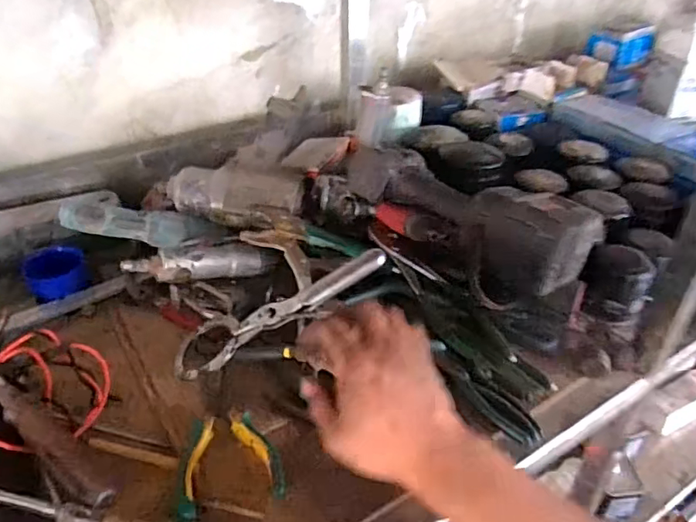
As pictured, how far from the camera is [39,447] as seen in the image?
41.5 cm

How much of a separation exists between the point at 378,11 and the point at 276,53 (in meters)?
0.208

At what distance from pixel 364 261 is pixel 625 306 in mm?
294

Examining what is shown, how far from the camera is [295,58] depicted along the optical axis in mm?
885

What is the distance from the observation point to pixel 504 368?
498 mm

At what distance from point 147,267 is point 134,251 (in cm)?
13.8

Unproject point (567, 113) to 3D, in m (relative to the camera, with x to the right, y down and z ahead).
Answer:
(0.354, -0.239, 0.855)

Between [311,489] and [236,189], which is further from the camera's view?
[236,189]

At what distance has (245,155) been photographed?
69.8 cm

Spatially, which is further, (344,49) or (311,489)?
(344,49)

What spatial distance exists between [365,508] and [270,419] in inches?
4.77

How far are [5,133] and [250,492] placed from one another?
0.603 m

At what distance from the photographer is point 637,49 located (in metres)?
1.051

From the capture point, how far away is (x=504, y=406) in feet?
1.572

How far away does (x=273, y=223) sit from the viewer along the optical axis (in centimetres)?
63.6

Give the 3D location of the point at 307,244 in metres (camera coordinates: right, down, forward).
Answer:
(-0.047, -0.019, 0.618)

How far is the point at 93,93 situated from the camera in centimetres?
74.1

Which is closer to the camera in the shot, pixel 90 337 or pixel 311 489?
pixel 311 489

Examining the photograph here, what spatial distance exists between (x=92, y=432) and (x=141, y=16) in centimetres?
56.0

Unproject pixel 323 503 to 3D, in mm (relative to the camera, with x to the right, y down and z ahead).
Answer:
(-20, 191, 418)

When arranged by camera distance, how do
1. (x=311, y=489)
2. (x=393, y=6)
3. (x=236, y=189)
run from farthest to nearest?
(x=393, y=6) > (x=236, y=189) > (x=311, y=489)

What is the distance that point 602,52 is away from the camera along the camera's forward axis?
1.069 meters

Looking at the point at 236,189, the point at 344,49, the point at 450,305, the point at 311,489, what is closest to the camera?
the point at 311,489
